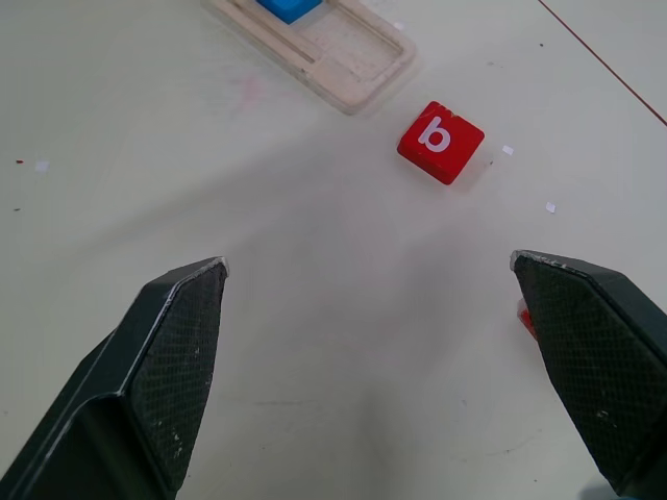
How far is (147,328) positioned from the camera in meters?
0.064

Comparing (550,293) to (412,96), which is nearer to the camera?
(550,293)

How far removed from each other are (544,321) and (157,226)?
0.141m

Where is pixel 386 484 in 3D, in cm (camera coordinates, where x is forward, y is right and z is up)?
(14.0, 2.0, -8.1)

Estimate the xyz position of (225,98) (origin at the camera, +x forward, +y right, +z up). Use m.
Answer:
(0.199, -0.050, 0.073)

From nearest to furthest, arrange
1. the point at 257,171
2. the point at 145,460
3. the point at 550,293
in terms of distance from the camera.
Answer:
the point at 145,460
the point at 550,293
the point at 257,171

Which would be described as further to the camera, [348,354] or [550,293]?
[348,354]

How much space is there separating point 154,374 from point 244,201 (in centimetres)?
12.1

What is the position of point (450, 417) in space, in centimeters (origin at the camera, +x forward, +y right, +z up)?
(15.2, 4.5, -6.3)

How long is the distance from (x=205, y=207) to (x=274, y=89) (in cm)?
7.6

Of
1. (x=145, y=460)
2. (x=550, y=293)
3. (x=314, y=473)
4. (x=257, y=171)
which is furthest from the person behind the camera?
(x=257, y=171)

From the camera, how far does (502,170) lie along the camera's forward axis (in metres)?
0.201

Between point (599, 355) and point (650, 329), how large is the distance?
11 mm

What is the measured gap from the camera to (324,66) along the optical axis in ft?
0.704

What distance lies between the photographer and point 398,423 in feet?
0.492

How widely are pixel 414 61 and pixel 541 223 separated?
10.9 cm

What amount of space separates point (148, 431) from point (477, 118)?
0.206 metres

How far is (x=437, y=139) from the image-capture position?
195 mm

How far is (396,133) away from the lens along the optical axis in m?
0.204

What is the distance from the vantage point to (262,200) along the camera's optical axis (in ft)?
0.585

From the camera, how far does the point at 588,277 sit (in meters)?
0.074

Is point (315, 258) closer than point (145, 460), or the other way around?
point (145, 460)

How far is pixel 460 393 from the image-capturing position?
0.510 feet
